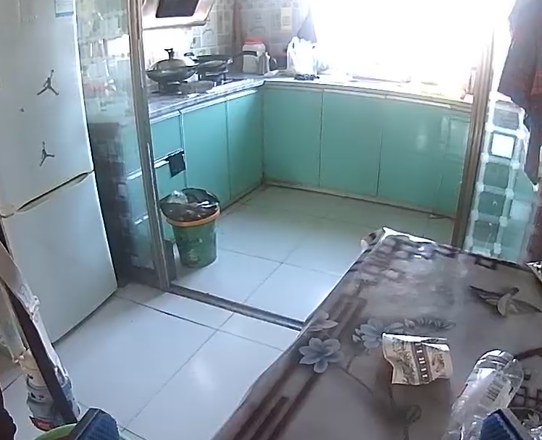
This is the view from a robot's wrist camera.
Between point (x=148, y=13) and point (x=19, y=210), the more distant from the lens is point (x=148, y=13).
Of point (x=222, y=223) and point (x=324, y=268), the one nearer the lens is point (x=324, y=268).
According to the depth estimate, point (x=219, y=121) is 2.59 metres from the camera.
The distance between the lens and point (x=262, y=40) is 3.32 metres.
